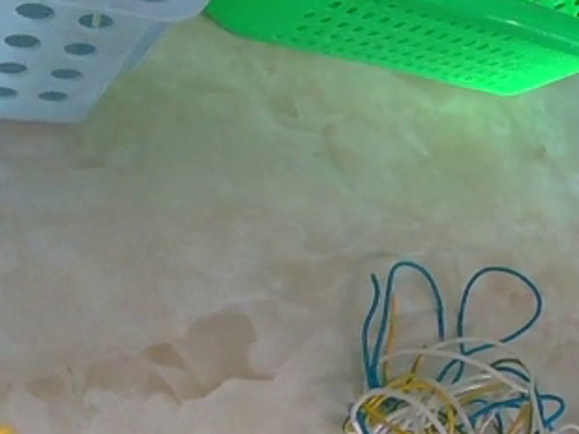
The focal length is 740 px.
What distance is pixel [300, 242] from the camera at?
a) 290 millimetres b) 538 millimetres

a

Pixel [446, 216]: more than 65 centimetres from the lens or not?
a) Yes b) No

b

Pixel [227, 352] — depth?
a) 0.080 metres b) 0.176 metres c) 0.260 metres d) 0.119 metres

c

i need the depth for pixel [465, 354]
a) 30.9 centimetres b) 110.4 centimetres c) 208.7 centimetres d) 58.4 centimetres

a

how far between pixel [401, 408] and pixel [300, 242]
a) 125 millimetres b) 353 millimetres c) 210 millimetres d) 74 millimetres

d

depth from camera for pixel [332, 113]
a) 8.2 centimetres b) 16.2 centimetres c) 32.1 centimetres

c

